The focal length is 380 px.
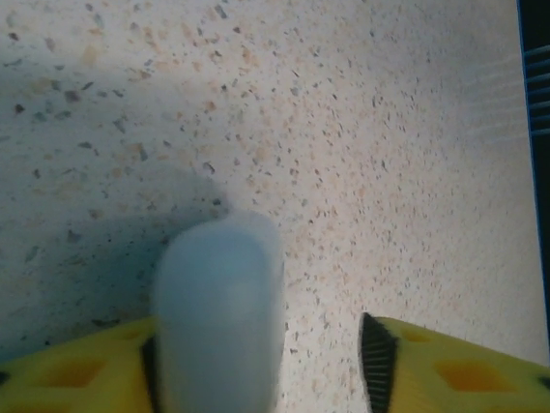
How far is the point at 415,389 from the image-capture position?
0.211 feet

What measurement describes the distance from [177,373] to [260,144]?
79 millimetres

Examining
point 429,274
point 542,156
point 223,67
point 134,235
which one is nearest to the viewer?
point 134,235

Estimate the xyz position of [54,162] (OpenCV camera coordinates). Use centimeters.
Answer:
(-5.0, -1.0, 8.3)

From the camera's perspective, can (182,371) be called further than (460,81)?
No

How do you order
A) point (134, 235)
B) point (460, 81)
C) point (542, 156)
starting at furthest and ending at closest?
point (542, 156) → point (460, 81) → point (134, 235)

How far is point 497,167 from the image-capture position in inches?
14.03

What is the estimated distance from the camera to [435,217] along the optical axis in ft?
0.789

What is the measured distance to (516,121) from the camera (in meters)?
0.428

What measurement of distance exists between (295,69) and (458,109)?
0.190m

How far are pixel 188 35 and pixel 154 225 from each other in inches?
2.27

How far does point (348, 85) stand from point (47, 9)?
0.126m

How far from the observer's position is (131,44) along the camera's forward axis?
97mm

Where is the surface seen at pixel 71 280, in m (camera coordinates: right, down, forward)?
(-0.047, 0.017, 0.084)

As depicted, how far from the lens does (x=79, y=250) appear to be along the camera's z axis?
0.282 feet

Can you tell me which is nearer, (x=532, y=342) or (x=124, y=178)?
(x=124, y=178)

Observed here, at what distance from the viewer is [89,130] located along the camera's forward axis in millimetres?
89

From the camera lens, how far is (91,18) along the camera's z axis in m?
0.090

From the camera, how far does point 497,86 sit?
14.68 inches

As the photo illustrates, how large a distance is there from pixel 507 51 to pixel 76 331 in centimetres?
49.2

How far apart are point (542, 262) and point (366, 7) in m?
0.510

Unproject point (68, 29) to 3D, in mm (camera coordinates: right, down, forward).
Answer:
(-49, -42, 86)

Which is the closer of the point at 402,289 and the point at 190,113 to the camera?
the point at 190,113
